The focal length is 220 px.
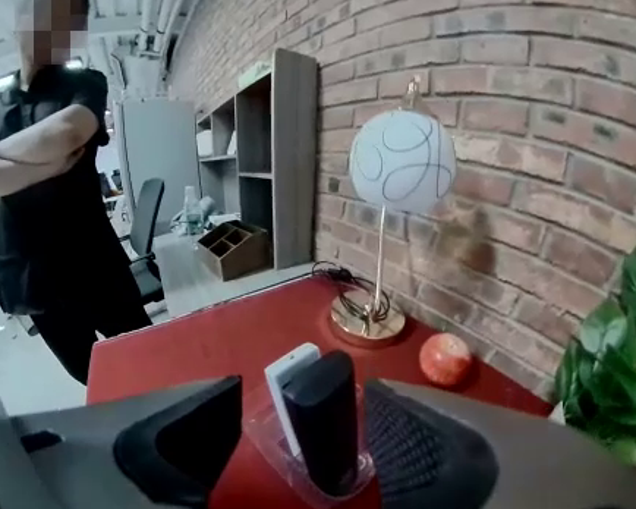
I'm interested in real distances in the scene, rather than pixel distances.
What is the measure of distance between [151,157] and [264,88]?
3.589ft

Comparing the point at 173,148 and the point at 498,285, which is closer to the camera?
the point at 498,285

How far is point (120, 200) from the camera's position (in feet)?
4.438

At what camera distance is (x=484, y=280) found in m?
0.357

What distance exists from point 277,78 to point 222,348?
62.2 cm

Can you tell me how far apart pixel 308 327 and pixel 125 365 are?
0.345 m

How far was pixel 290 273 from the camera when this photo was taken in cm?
65.2

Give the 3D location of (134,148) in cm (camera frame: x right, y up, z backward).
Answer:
(-116.1, 71.1, -108.0)

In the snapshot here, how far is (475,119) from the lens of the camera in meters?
0.307

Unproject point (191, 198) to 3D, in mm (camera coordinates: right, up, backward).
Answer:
(-463, 214, -729)

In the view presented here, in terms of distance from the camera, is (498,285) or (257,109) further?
(257,109)

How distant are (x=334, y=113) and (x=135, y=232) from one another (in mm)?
1185

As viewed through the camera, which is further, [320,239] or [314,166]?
[320,239]

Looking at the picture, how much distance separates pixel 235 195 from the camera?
1158 millimetres

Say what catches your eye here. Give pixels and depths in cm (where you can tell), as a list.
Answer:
- white handset (280, 374): 16.7 cm
- clear holder (283, 470)

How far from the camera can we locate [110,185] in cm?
326.5

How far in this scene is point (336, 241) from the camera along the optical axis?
0.643 metres

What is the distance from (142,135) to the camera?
1090 mm
